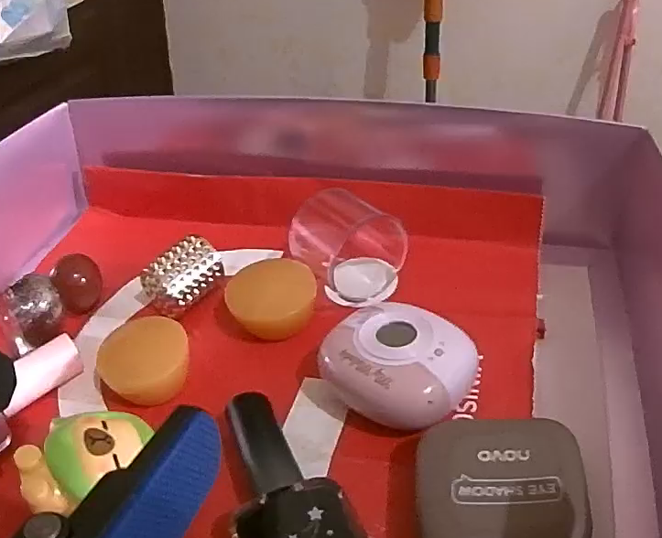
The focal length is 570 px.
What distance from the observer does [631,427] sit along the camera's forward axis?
0.169 m

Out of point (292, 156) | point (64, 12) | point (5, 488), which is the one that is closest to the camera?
point (5, 488)

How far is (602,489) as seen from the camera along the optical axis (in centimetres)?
15.3

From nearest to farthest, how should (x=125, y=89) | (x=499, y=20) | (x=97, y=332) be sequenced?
(x=97, y=332) < (x=499, y=20) < (x=125, y=89)

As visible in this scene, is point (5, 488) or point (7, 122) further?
point (7, 122)

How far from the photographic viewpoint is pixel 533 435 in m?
0.149

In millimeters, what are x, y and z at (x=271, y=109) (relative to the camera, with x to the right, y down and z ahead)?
(-30, -76, 262)

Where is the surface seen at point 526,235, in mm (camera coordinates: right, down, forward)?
(89, -15, 244)

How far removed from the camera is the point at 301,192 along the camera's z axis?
27.1 centimetres

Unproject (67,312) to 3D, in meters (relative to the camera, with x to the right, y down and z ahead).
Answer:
(-0.127, 0.021, 0.247)

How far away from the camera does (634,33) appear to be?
2.927ft

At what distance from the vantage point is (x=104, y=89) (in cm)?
113.2

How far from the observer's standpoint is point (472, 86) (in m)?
1.130

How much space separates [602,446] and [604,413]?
0.60 inches

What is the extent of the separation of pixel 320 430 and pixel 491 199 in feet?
0.419

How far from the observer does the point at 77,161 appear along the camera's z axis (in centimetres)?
31.0

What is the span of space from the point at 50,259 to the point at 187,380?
13.2 centimetres

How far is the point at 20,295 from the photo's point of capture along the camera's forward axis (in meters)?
0.219

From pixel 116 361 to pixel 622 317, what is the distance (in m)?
0.203

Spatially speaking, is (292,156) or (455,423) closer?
(455,423)

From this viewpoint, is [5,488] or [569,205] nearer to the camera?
[5,488]

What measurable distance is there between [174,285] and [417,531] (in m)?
0.141

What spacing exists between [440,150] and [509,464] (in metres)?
0.150
